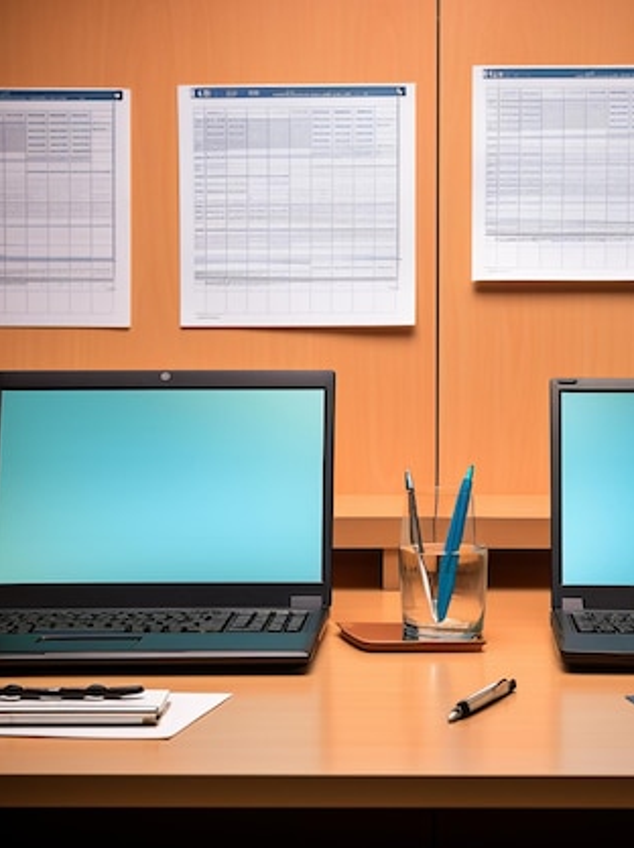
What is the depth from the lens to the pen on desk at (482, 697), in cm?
121.0
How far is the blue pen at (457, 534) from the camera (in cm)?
145.7
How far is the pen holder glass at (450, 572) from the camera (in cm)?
146.6
